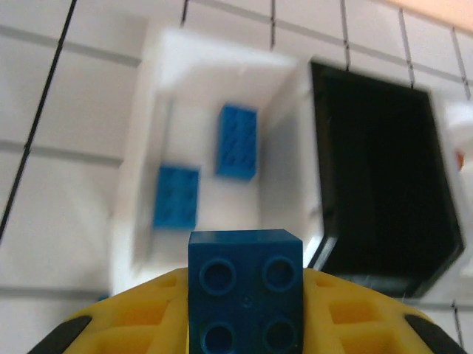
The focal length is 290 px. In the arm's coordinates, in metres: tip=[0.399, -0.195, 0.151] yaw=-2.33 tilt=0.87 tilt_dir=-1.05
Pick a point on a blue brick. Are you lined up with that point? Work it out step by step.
Blue brick: at (178, 182)
Going straight down, the gripper lands at: (239, 284)
Error right in the image ~ -0.007 m
Error up in the image ~ 0.074 m
Image right, in the arm's axes = (cos(yaw), sin(yaw)) = (cos(-2.33), sin(-2.33)) = (-0.688, -0.725)
Image up, in the arm's axes = (-sin(yaw), cos(yaw)) = (0.725, -0.688)
Move = error right * image right + error up * image up = -0.007 * (-0.688, -0.725) + 0.074 * (0.725, -0.688) = (0.058, -0.046) m
Goal = tip + move = (0.399, -0.195) + (0.058, -0.046) = (0.457, -0.241) m
Length of the move = sqrt(0.058**2 + (-0.046)**2) = 0.074 m
Lined up (within 0.02 m)? 0.074 >= 0.02, so no
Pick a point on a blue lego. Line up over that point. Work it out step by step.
Blue lego: at (237, 128)
Going straight down, the gripper lands at: (239, 284)
Error right in the image ~ 0.039 m
Error up in the image ~ 0.128 m
Image right, in the arm's axes = (cos(yaw), sin(yaw)) = (cos(-2.33), sin(-2.33)) = (-0.688, -0.725)
Image up, in the arm's axes = (-sin(yaw), cos(yaw)) = (0.725, -0.688)
Move = error right * image right + error up * image up = 0.039 * (-0.688, -0.725) + 0.128 * (0.725, -0.688) = (0.066, -0.116) m
Goal = tip + move = (0.399, -0.195) + (0.066, -0.116) = (0.465, -0.311) m
Length of the move = sqrt(0.066**2 + (-0.116)**2) = 0.133 m
Lined up already (within 0.02 m)? 0.133 >= 0.02, so no
